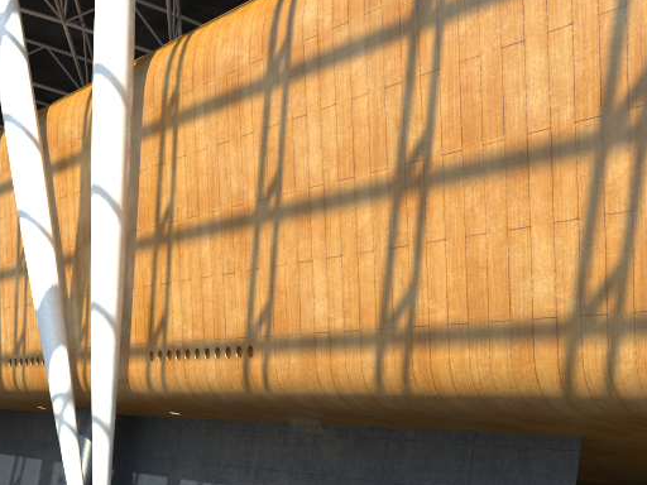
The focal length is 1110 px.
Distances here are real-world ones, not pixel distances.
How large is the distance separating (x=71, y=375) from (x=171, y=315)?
10.6ft

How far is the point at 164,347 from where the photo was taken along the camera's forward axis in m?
16.1

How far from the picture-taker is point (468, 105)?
11.3m

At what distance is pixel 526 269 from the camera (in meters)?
10.6

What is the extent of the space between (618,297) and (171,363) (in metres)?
7.95

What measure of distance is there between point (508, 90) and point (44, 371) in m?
11.7

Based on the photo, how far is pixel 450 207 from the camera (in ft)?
37.5

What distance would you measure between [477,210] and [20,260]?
38.7ft

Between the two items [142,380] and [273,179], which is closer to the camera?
[273,179]

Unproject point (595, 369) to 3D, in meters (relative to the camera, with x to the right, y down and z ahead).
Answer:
(2.41, 1.12, 9.88)

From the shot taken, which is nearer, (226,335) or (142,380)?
(226,335)

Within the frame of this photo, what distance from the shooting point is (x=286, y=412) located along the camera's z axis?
14.9m

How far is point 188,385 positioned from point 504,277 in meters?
6.31

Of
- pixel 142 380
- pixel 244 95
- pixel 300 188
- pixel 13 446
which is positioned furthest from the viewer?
pixel 13 446

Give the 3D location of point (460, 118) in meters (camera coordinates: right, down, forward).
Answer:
(1.35, -1.21, 11.37)

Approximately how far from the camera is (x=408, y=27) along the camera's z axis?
12041mm

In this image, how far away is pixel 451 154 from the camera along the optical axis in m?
11.5

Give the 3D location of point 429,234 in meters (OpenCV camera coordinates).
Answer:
(1.09, -0.07, 11.68)

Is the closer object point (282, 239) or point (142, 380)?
point (282, 239)

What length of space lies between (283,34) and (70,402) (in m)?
7.52

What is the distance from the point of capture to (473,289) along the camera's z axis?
11.1 meters

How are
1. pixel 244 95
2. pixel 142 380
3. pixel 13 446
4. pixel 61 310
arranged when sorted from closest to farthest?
pixel 244 95 → pixel 142 380 → pixel 61 310 → pixel 13 446

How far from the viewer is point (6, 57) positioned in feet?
63.5
